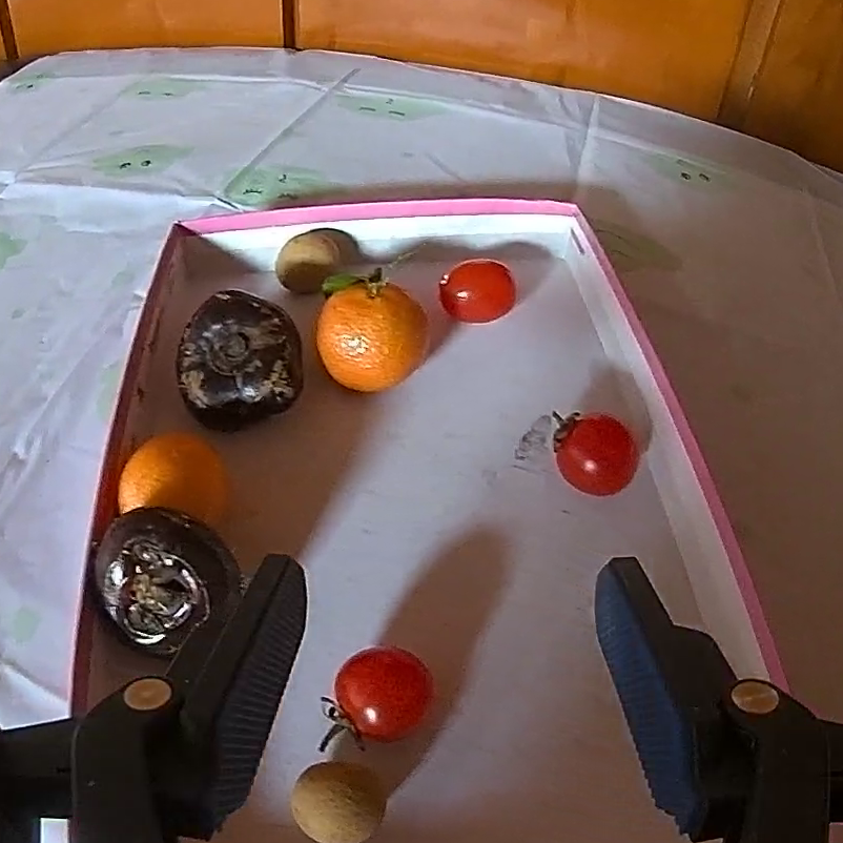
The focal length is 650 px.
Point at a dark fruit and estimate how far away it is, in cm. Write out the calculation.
Pixel: (240, 350)
Edges: (240, 290), (240, 428)
Size in pixels = 428 − 290 = 138 px
Real size ≈ 5.0 cm
Distance from the camera = focal length × real size / size in pixels = 650 × 5.0 / 138 = 23.6 cm
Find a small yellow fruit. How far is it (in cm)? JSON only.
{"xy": [338, 801], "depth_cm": 13.3}
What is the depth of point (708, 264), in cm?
32.8
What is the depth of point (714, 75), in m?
0.444
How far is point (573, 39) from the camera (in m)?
0.456
